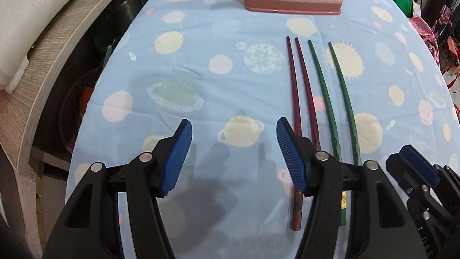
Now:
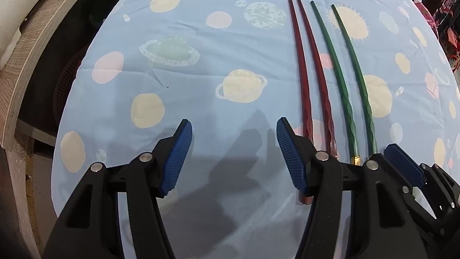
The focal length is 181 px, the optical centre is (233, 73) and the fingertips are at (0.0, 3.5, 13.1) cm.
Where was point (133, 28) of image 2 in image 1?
[139, 68]
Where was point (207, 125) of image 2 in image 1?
[209, 163]
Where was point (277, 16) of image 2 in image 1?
[275, 59]
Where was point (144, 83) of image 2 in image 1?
[153, 125]
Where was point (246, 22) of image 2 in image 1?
[245, 67]
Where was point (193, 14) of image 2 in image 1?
[195, 57]
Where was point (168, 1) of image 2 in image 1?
[171, 42]
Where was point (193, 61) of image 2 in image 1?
[197, 107]
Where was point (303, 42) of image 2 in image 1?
[298, 85]
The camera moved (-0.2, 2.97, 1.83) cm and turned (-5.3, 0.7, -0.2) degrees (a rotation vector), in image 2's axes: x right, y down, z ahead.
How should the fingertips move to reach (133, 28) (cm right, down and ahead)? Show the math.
In image 1: (139, 68)
Lens distortion: too large to triangulate
Estimated depth ~ 20.1 cm
Right of the camera ~ -12.7 cm
Down from the camera ~ -5.8 cm
From the fingertips = (right, down, depth) - fingertips = (-12.7, -5.8, 20.1) - (0.0, 3.5, 13.1) = (-12.7, -9.3, 7.0) cm
If I closed now, would that point be between the fingertips? no
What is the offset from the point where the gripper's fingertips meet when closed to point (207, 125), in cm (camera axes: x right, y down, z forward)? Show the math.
In image 1: (209, 163)
Lens distortion: too large to triangulate
Estimated depth ~ 14.0 cm
Right of the camera ~ -2.1 cm
Down from the camera ~ 4.2 cm
From the fingertips = (right, down, depth) - fingertips = (-2.1, 4.2, 14.0) - (0.0, 3.5, 13.1) = (-2.1, 0.7, 0.9) cm
If I closed now, would that point be between the fingertips? maybe
